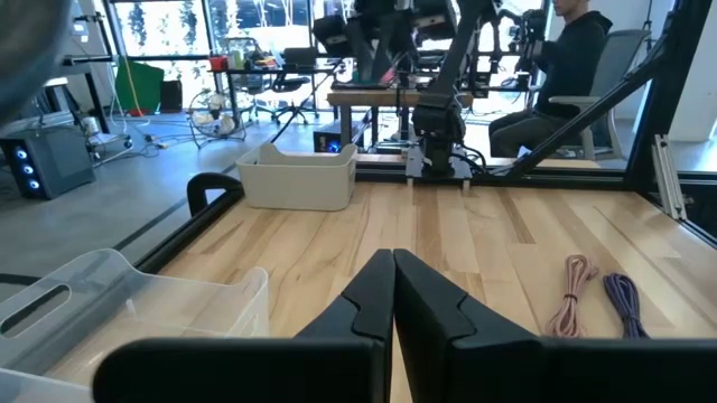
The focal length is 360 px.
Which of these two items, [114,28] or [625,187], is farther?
[114,28]

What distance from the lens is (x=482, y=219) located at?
1.902ft

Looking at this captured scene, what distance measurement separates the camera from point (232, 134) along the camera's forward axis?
4058 mm

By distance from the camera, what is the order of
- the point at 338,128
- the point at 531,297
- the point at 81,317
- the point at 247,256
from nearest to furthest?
the point at 81,317 < the point at 531,297 < the point at 247,256 < the point at 338,128

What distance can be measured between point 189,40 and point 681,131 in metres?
5.018

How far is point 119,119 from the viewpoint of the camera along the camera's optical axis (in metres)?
3.986

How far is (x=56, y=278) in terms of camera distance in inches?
12.81

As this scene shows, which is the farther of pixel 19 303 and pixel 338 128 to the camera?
pixel 338 128

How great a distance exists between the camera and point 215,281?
44.7 cm

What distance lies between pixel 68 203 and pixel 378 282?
3.355 metres

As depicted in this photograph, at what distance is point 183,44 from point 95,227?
249.1 centimetres

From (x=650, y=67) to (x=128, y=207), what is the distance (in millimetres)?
2923

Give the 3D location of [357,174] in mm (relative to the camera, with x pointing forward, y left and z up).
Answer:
(744, 7, 64)

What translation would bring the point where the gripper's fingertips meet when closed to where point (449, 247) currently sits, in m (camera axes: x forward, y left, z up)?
(0.398, -0.114, -0.040)

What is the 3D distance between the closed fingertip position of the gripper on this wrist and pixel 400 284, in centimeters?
2.4

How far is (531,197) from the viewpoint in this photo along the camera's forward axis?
0.658 m

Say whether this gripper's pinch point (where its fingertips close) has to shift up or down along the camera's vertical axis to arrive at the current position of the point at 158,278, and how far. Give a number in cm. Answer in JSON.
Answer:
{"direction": "down", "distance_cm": 5.4}

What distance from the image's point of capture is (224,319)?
0.370 metres

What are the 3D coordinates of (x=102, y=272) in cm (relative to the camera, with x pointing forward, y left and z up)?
(35.3, 25.4, -6.6)

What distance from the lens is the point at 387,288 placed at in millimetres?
79

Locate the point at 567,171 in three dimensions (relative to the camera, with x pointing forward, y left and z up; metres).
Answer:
(0.716, -0.410, 0.067)

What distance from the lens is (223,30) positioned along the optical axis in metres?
3.813

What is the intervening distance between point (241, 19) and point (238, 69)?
2.302ft

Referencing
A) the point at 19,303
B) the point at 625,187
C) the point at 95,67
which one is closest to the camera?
the point at 19,303

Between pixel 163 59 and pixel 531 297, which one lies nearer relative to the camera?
pixel 531 297

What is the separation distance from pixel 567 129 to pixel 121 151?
13.438 feet

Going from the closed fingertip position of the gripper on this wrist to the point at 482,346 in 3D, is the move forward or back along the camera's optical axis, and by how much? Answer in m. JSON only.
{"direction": "back", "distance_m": 0.061}
